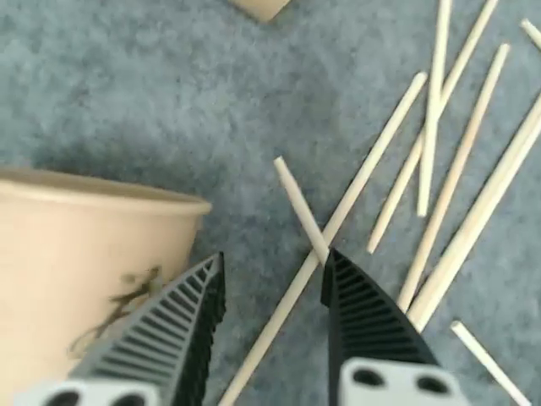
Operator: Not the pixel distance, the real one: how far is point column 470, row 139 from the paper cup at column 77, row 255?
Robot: 182mm
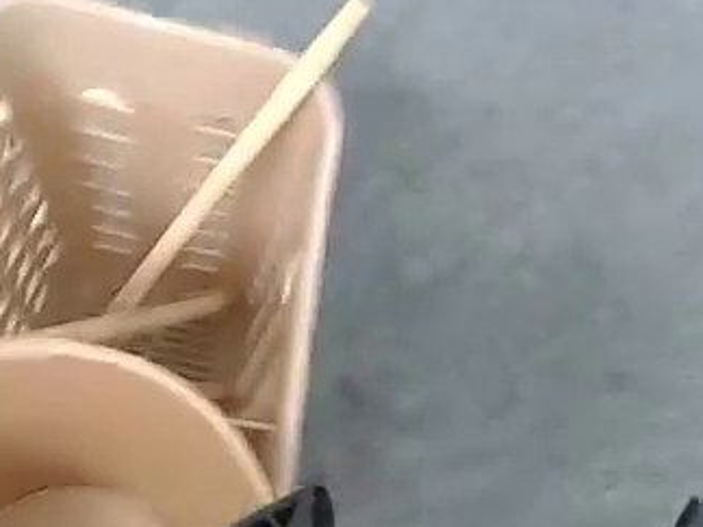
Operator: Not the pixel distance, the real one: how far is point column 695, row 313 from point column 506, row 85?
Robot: 119mm
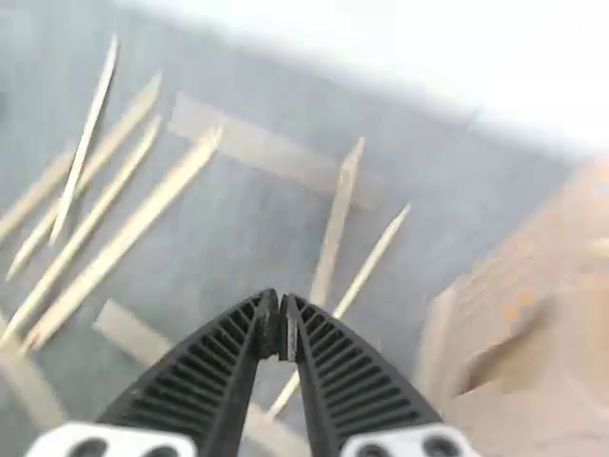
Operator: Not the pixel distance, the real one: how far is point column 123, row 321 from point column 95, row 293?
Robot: 32mm
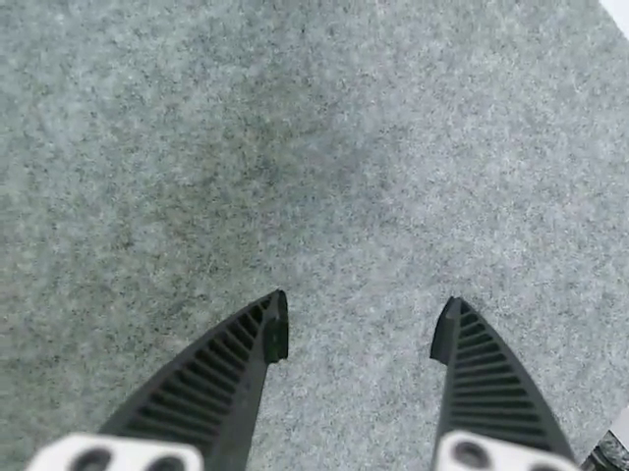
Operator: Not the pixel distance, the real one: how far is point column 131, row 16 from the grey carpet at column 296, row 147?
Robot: 98mm
